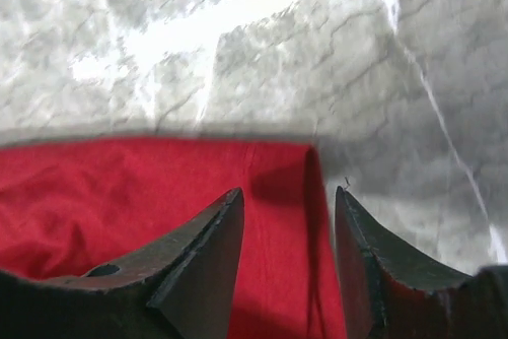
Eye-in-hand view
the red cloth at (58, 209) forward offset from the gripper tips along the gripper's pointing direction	1.0 in.
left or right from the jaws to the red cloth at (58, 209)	Left.
